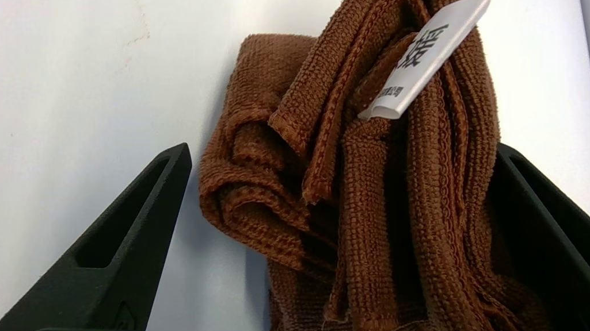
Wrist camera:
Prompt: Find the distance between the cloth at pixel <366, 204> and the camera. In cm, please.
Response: The cloth at pixel <366, 204> sits about 9.2 cm away.

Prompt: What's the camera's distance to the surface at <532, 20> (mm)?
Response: I'd estimate 270 mm.

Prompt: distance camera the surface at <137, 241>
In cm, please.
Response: 8.6 cm, roughly.

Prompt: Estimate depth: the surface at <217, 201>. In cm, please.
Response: I'd estimate 11.0 cm.

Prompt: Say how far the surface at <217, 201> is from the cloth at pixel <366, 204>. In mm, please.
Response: About 44 mm, straight-line.

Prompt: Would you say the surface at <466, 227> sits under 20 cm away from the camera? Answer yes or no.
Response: Yes.

